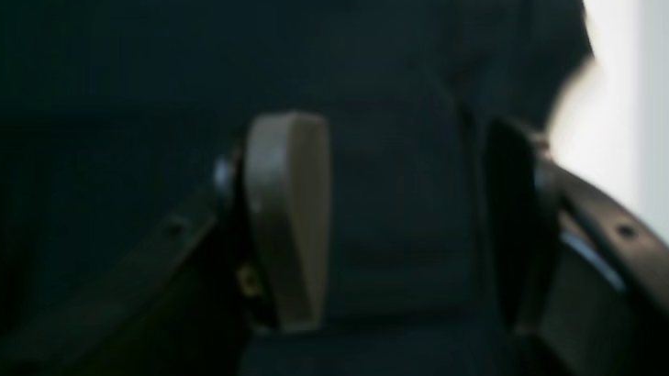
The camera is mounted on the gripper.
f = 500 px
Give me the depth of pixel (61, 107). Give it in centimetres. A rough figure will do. It's roughly 25cm from the lens.
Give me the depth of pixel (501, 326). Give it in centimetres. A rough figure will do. It's roughly 20cm from the lens.
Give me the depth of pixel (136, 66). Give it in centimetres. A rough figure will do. It's roughly 26cm from the lens.
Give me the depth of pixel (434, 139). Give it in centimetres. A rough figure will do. It's roughly 23cm from the lens.
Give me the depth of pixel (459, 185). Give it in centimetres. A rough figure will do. It's roughly 22cm from the lens.
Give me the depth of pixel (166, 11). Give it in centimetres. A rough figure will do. It's roughly 27cm from the lens.
